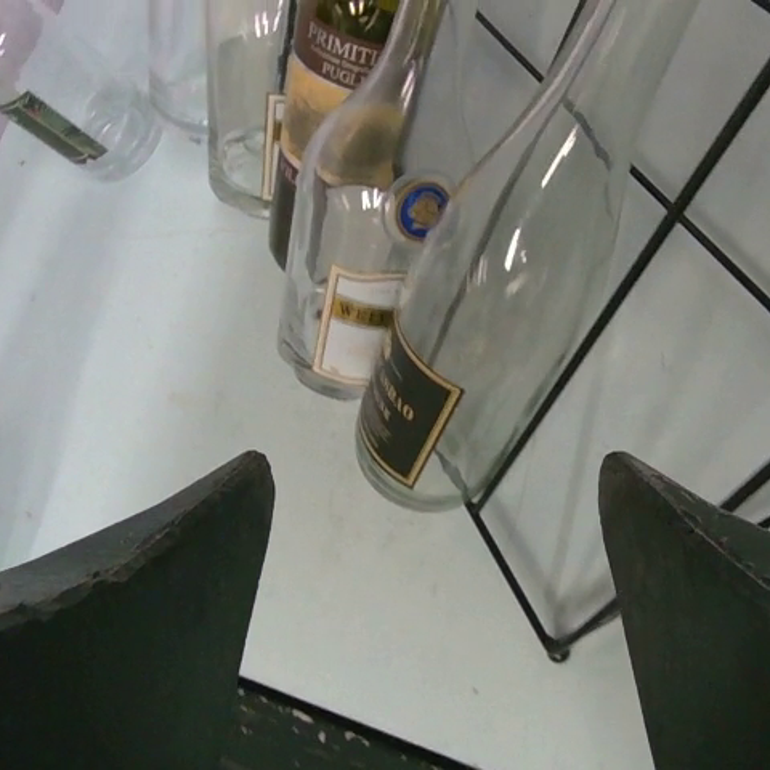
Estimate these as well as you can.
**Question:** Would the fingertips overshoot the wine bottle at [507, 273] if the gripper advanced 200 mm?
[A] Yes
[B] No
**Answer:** A

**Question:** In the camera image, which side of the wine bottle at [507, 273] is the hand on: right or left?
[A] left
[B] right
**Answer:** A

